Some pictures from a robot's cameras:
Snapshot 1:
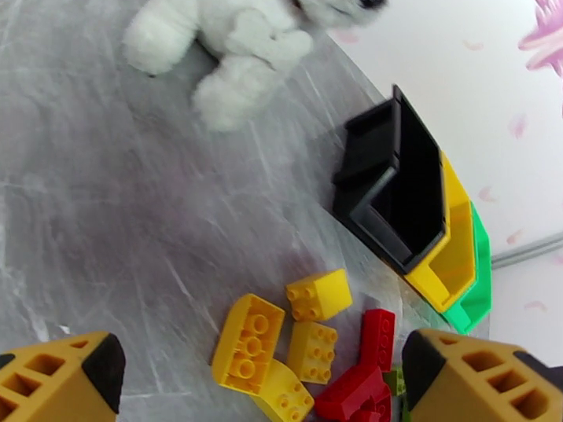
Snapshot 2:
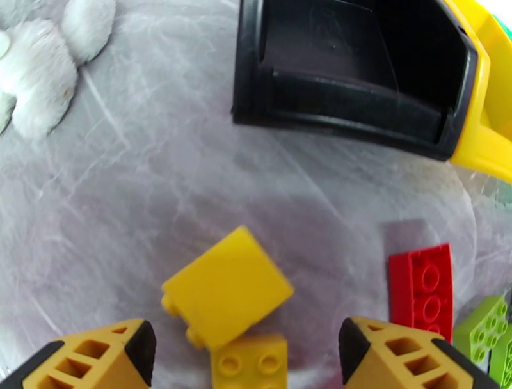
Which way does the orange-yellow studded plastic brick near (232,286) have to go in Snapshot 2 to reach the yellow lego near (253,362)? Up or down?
down
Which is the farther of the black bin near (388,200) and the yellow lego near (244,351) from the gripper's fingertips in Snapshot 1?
black bin
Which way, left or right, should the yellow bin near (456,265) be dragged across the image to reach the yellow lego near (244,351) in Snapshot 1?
left
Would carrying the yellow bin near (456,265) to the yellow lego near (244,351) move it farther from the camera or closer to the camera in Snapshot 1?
closer
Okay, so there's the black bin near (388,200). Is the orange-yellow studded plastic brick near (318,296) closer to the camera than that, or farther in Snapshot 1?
closer
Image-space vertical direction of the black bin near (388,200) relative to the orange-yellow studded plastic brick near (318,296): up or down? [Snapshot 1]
up
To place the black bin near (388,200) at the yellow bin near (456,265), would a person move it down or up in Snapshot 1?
down
